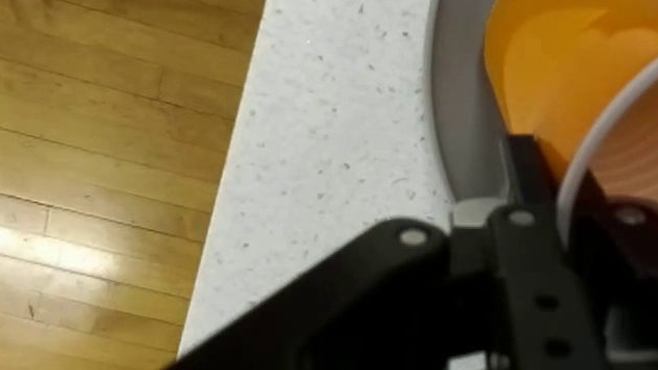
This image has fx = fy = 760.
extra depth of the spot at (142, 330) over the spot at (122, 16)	0.26 m
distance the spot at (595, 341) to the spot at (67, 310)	1.39 m
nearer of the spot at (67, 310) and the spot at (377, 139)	the spot at (377, 139)
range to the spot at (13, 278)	1.36 m
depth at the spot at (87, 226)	1.30 m
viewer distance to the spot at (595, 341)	0.09 m
